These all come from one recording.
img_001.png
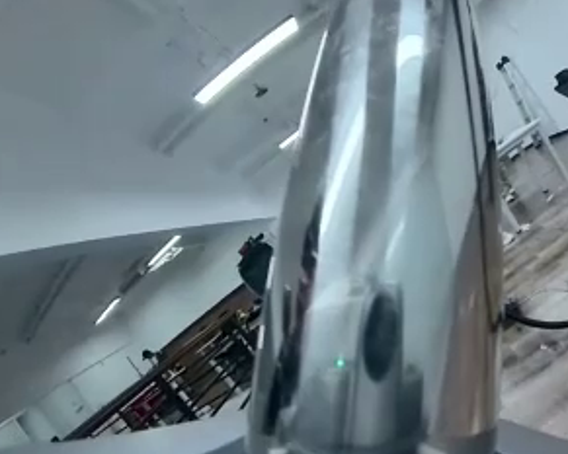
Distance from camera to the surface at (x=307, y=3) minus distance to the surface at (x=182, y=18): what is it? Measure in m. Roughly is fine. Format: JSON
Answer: {"answer_m": 0.6}
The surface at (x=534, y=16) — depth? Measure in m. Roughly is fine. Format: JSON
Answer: {"answer_m": 3.0}
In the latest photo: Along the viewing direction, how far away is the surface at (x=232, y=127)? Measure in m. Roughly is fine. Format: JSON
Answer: {"answer_m": 5.1}
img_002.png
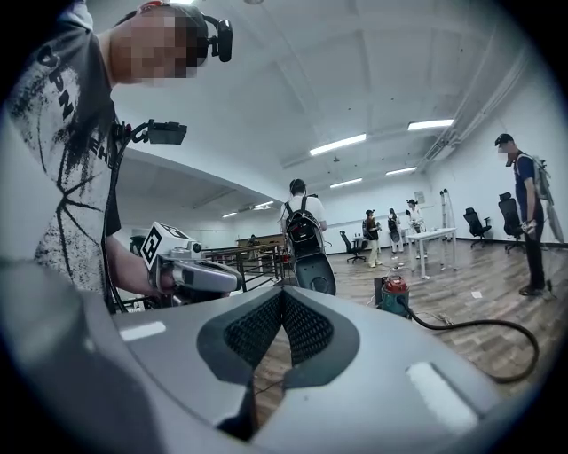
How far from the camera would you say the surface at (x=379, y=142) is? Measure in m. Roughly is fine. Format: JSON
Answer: {"answer_m": 2.9}
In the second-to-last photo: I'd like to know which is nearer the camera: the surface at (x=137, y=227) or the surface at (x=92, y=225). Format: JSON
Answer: {"answer": "surface at (x=92, y=225)"}
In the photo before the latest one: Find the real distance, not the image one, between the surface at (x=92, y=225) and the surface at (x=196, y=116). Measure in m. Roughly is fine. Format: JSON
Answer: {"answer_m": 2.2}
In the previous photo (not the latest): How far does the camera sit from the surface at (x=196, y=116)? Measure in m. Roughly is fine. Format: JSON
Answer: {"answer_m": 4.1}
